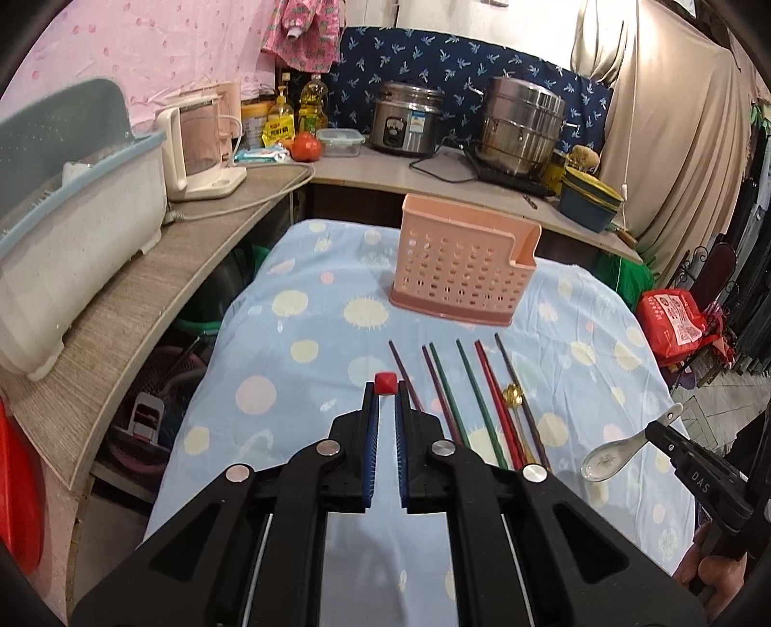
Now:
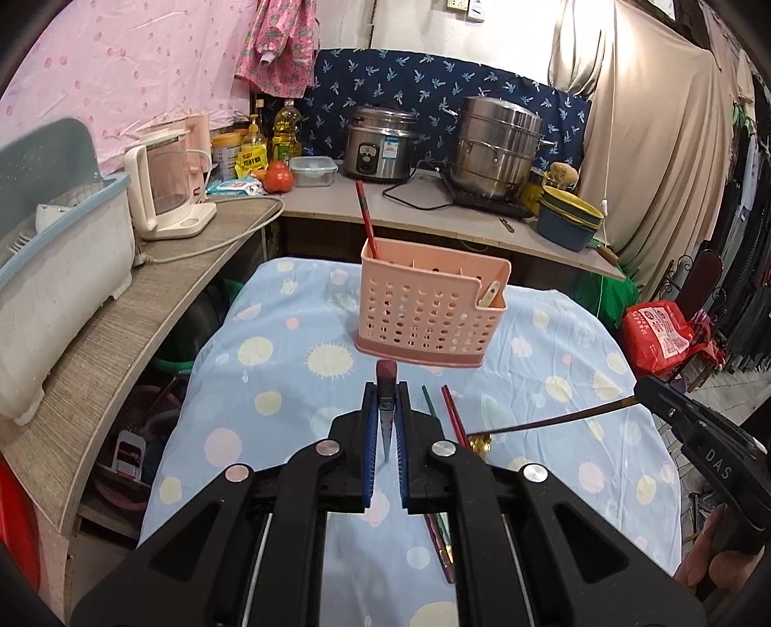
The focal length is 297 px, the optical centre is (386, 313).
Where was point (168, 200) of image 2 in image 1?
[197, 164]
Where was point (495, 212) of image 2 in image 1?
[518, 189]
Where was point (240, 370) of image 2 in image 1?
[274, 320]
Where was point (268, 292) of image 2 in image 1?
[301, 249]
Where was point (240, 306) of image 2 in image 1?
[273, 261]
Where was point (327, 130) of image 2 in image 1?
[352, 106]
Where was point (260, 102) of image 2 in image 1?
[287, 76]
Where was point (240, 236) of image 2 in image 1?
[272, 197]
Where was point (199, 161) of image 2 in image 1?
[229, 127]
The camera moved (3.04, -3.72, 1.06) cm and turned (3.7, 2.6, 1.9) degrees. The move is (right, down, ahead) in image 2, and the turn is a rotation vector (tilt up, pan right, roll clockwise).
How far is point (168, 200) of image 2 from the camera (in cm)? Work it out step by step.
Match in image 1: (197, 164)
Lens distortion: too large to triangulate
Depth ≈ 49.4 cm
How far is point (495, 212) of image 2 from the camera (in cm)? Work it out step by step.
Match in image 1: (518, 189)
Lens distortion: too large to triangulate
Depth ≈ 88.9 cm
